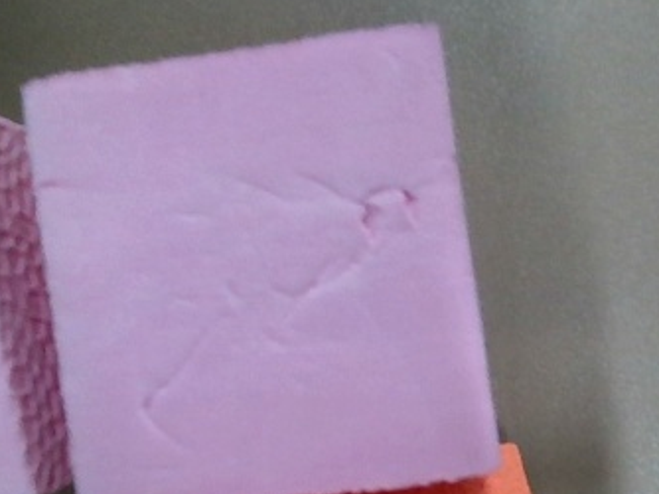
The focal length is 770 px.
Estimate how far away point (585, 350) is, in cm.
16.2
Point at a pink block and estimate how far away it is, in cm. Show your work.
Position in the image: (251, 210)
Edges: (53, 304), (467, 247)
Apparent size = √((467 - 53)² + (304 - 247)²) = 418 px
True size ≈ 5.8 cm
Depth = focal length · true size / apparent size = 770 · 5.8 / 418 = 10.7 cm
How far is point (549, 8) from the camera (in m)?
0.162
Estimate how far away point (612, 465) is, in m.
0.162
